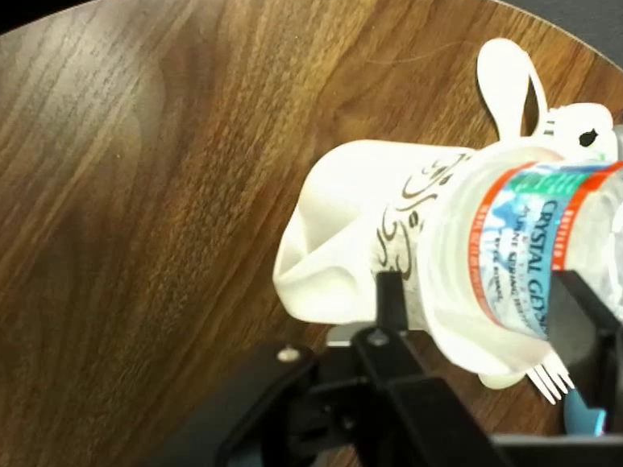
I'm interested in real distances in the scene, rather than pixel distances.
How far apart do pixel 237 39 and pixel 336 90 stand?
5.9cm

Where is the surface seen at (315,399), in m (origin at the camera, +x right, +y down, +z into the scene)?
(0.001, 0.030, 0.107)

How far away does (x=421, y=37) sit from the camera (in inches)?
13.23

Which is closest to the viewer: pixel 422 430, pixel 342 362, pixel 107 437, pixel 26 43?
pixel 422 430

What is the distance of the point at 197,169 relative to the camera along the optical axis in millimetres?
319

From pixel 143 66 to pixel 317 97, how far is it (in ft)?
0.293

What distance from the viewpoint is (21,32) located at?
288 millimetres

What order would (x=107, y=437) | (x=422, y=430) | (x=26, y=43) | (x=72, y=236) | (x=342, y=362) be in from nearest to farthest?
(x=422, y=430)
(x=342, y=362)
(x=26, y=43)
(x=72, y=236)
(x=107, y=437)

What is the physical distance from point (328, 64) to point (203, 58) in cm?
6.6

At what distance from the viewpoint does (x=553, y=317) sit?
0.150 metres

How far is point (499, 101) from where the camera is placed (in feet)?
1.163

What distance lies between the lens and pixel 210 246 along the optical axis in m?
0.329

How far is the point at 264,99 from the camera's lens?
320 mm

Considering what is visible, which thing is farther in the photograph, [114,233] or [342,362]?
[114,233]

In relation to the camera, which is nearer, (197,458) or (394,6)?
(197,458)

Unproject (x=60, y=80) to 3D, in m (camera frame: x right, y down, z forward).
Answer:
(-0.118, -0.073, 0.295)

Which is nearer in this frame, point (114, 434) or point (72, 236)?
point (72, 236)

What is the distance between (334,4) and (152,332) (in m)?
0.203

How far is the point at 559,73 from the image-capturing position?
1.203ft

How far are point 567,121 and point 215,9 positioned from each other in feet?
0.707

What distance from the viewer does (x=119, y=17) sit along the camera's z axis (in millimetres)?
295

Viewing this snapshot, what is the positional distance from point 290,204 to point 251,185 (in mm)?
25

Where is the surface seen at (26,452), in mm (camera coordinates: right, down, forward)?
(-147, 114, 325)
